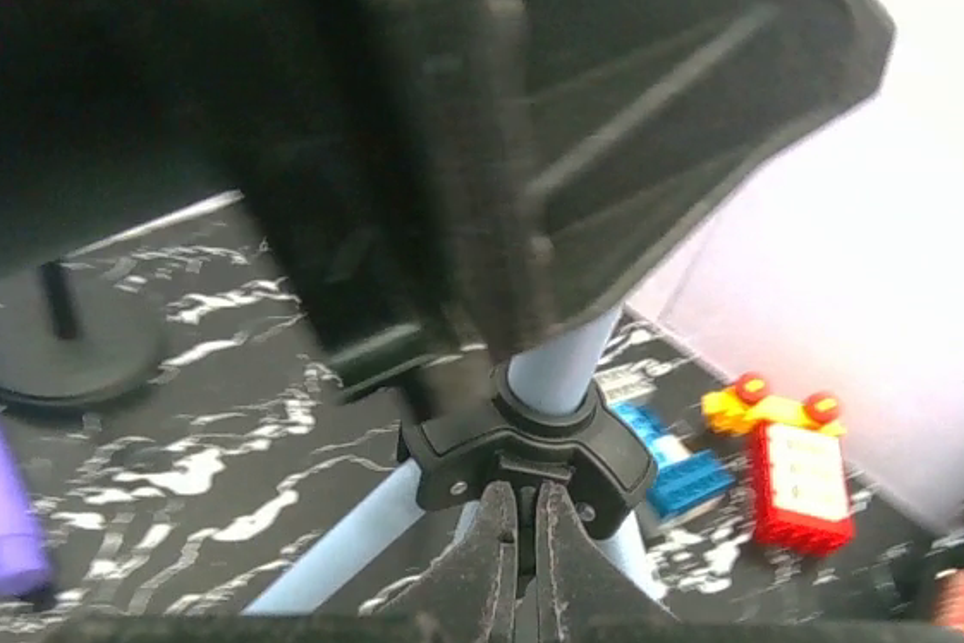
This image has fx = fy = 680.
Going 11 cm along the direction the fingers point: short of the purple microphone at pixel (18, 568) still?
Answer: No.
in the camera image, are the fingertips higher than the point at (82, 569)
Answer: Yes.
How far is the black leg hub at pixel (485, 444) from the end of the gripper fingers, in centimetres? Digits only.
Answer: 2.0
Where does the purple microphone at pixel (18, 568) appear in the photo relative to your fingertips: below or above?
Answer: Below.
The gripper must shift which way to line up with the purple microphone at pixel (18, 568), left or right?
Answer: left
